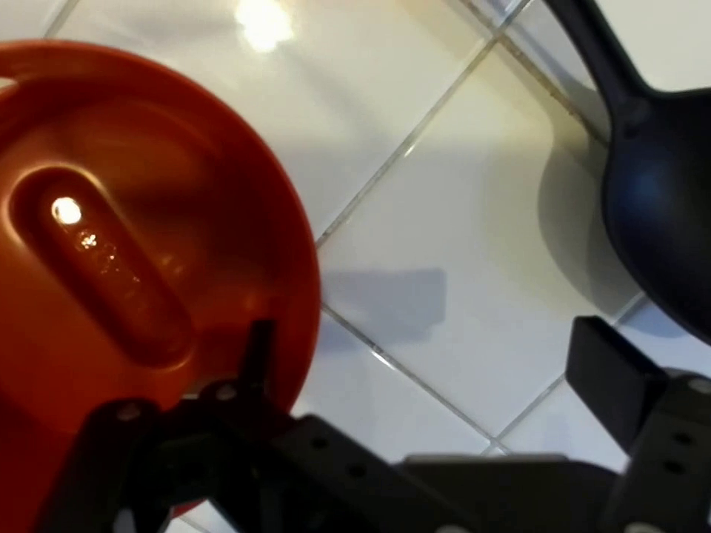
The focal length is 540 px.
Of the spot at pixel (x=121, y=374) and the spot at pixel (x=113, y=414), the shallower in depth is the spot at pixel (x=113, y=414).
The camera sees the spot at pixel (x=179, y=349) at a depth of 7.8 inches.
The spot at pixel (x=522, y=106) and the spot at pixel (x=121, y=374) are 6.8 inches apart.
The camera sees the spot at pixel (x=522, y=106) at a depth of 7.5 inches.
